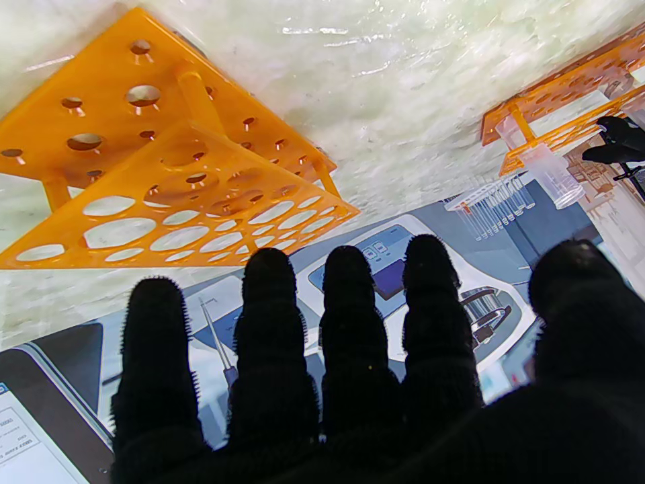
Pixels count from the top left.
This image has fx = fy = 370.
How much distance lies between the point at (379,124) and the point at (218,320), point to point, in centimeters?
45.6 centimetres.
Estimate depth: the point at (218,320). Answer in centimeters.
62.6 centimetres.
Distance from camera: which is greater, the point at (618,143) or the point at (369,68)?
The point at (618,143).
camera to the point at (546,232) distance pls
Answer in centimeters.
115.7 centimetres.
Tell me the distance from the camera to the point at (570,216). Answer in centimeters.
117.5 centimetres.
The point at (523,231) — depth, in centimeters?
115.6 centimetres.
